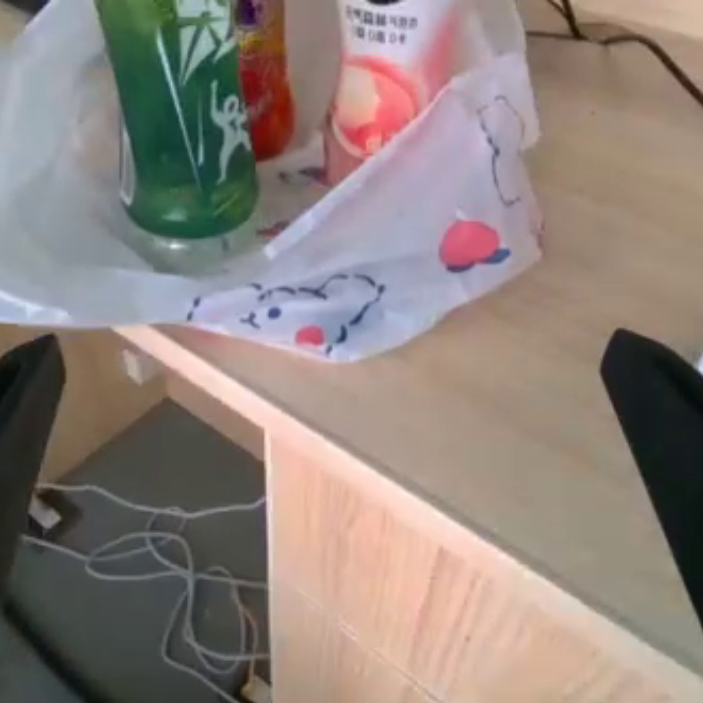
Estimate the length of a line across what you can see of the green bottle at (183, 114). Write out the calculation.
Physical size ~ 5.2 cm
Edges: (126, 123), (244, 106)
Apparent size = sqrt((244 - 126)**2 + (123 - 106)**2) = 119 px
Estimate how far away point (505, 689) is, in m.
0.31
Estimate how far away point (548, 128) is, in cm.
43.1
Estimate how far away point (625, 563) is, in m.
0.24
